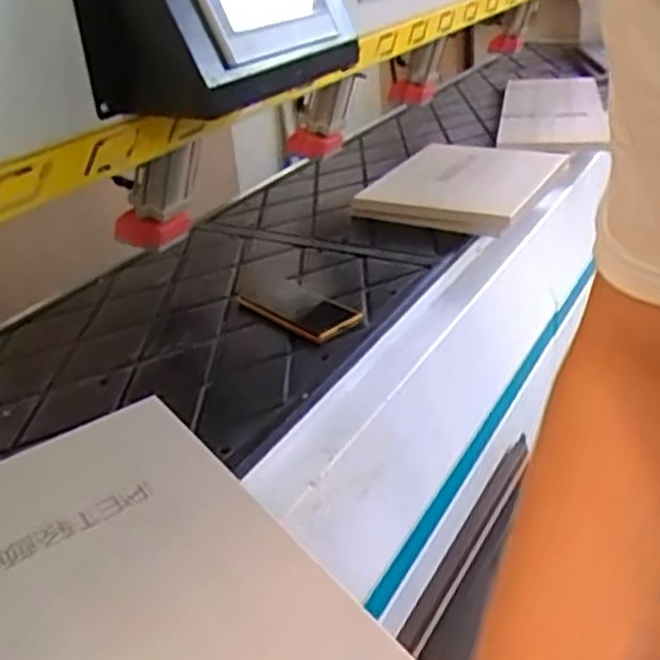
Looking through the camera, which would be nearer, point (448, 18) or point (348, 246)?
point (348, 246)

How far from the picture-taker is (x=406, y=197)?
4.277 feet

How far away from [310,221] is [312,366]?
466 millimetres

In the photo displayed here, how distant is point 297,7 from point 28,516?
0.572 metres

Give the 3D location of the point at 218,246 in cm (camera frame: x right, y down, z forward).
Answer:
(-17.2, -12.8, 118.6)

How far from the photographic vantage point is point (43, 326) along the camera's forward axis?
3.305 ft

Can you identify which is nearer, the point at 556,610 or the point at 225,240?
the point at 556,610

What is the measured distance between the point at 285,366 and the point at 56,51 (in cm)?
39.7

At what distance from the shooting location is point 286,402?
0.807 metres

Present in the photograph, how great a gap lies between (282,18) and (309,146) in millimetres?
556

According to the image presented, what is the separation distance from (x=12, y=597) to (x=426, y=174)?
3.287 ft

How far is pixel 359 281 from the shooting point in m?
1.047

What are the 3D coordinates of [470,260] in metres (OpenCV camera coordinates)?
(0.205, -0.102, 1.117)

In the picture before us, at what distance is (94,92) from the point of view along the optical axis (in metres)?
0.743

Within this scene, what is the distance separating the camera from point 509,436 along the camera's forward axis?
3.770ft

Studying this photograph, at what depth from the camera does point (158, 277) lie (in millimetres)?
1115

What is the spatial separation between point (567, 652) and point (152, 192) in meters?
0.811

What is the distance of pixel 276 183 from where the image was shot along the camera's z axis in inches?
57.62

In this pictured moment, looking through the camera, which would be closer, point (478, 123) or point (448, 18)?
point (448, 18)

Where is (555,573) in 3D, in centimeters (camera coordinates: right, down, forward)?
(9.7, 10.5, 33.5)

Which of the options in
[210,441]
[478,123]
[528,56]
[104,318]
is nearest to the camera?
[210,441]

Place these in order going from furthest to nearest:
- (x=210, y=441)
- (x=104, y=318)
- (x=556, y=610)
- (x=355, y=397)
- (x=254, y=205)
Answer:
(x=254, y=205) → (x=104, y=318) → (x=355, y=397) → (x=210, y=441) → (x=556, y=610)

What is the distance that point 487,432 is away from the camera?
1.045m
